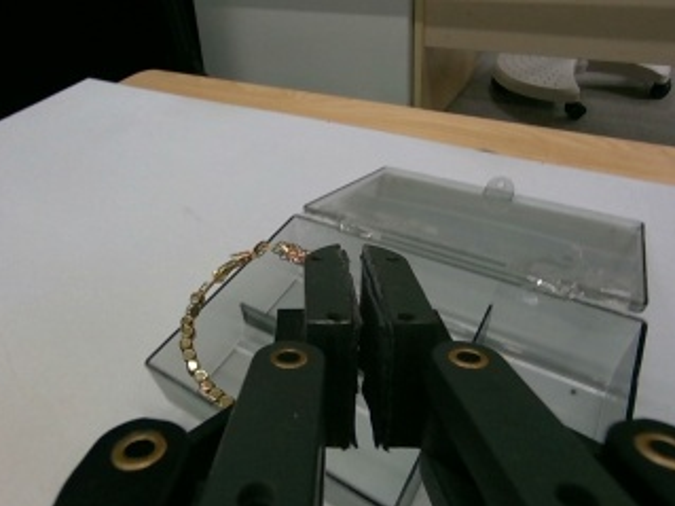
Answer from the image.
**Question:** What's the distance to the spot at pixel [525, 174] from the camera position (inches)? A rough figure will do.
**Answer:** Roughly 14 inches.

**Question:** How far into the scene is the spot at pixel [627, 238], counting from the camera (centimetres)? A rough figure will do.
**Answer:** Maybe 29 centimetres.

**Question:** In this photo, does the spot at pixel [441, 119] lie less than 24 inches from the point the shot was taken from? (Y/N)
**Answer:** Y

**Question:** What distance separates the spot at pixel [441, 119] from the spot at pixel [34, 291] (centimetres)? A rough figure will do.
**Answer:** Roughly 39 centimetres in a straight line.

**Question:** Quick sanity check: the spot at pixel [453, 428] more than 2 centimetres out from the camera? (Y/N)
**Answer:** Y

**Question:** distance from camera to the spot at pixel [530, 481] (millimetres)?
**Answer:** Estimated at 49 millimetres.

